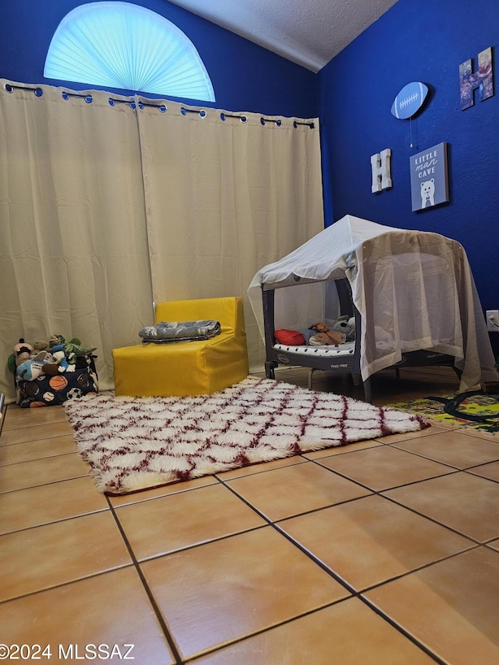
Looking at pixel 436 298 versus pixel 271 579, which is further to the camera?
pixel 436 298

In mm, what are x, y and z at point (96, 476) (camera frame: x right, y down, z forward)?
(-503, 474, 1534)

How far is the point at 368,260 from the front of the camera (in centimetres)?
234

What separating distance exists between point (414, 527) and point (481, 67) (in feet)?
9.16

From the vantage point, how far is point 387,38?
11.4 ft

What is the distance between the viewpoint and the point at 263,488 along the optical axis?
1389 millimetres

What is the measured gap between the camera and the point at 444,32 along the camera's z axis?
2.98 m

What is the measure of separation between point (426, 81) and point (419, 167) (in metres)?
0.56

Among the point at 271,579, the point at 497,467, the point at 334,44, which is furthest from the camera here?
the point at 334,44

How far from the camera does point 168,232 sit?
378 centimetres

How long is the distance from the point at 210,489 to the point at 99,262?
8.60 ft

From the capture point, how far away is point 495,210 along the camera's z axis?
2.78 metres

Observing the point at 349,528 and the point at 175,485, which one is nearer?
the point at 349,528

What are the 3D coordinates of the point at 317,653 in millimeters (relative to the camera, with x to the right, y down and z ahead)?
(105, 495, 716)

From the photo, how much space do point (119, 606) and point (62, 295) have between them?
2960 mm

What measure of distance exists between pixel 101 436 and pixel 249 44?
369 centimetres

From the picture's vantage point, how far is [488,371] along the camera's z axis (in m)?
2.52

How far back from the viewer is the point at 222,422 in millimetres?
2142

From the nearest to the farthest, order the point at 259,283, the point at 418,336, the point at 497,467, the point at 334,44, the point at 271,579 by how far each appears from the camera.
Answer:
the point at 271,579
the point at 497,467
the point at 418,336
the point at 259,283
the point at 334,44

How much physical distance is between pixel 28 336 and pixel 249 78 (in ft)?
9.43

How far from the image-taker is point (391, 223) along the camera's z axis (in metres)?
3.58

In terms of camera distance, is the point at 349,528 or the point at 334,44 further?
the point at 334,44

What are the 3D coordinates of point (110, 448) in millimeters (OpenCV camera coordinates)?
(-546, 457, 1840)
